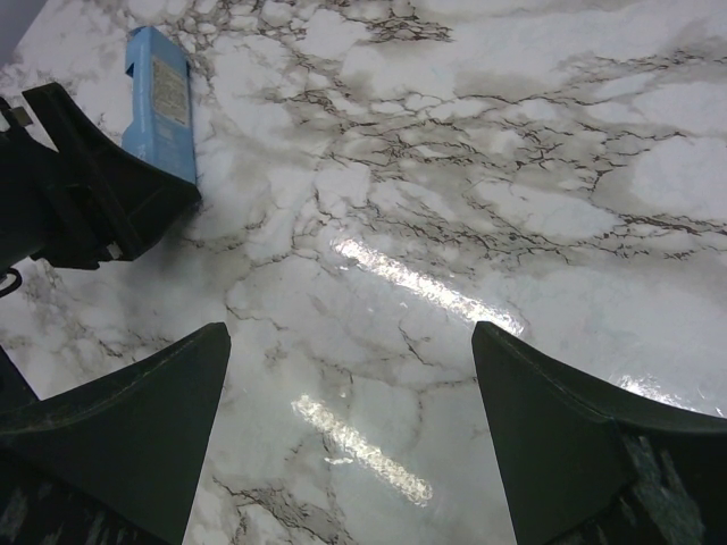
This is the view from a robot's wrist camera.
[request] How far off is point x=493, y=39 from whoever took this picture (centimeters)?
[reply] Around 28.1 centimetres.
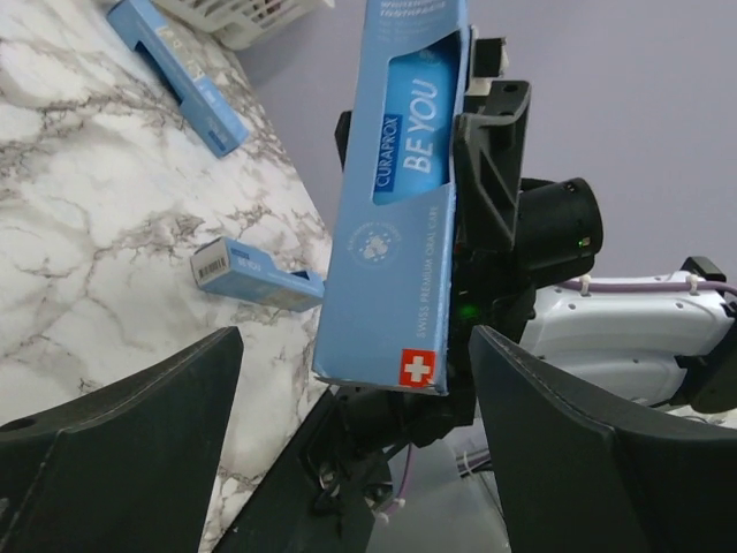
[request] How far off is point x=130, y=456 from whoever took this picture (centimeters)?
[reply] Around 8.4 centimetres.
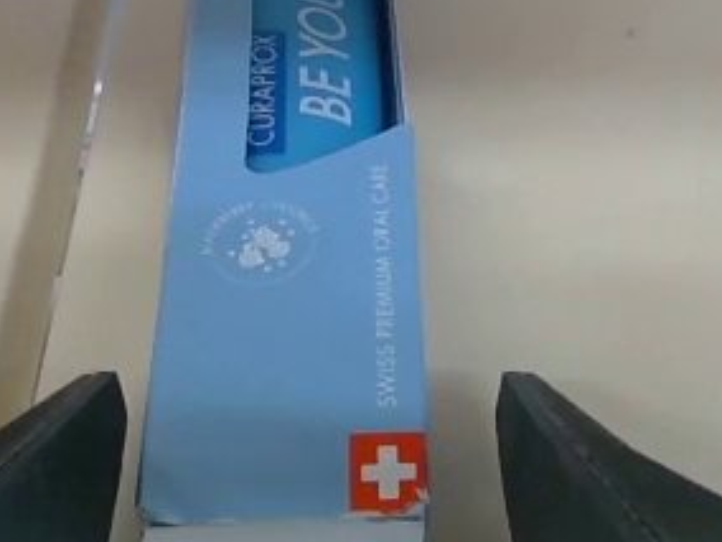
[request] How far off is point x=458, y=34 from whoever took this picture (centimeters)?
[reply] Around 21.8 centimetres.
